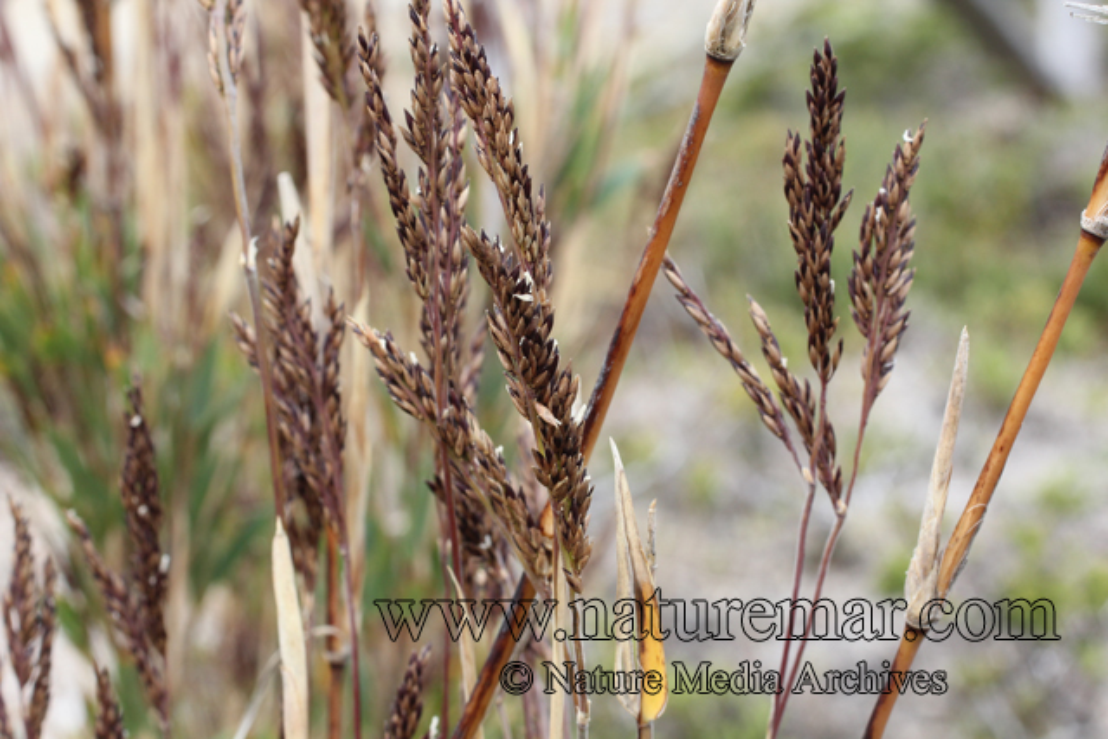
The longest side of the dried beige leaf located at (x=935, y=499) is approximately 55 mm.
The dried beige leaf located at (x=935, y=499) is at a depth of 205 mm.
